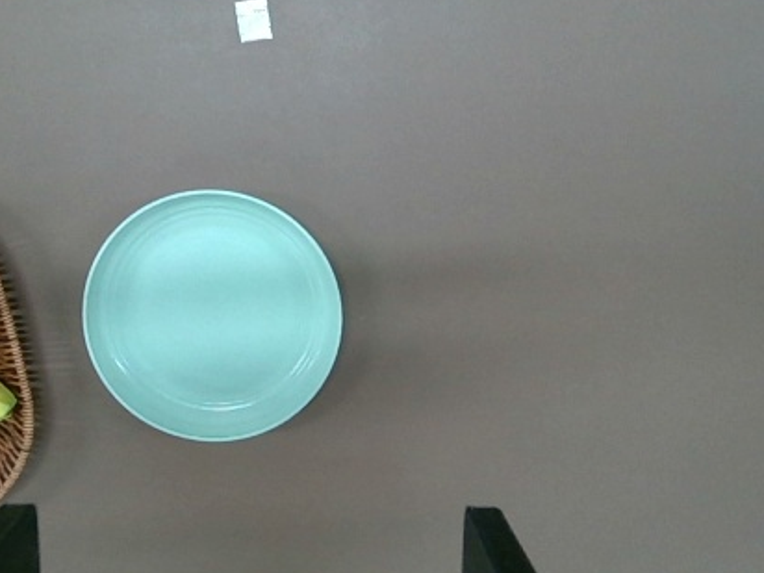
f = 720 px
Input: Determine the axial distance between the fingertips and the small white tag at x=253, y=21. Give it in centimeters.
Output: In the gripper's forward direction, the gap from the tips to the small white tag at x=253, y=21 measures 38.7 centimeters.
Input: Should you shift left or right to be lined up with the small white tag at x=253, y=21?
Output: To grasp the small white tag at x=253, y=21, the jaws have to slide left.
